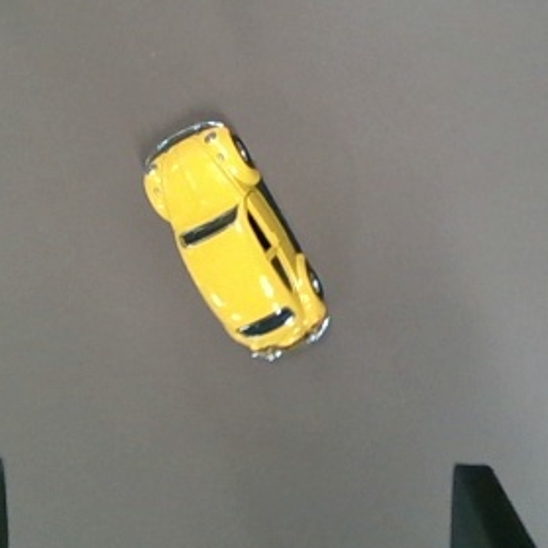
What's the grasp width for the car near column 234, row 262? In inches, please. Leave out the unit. 1.9
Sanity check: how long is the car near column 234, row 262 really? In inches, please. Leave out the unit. 4.3
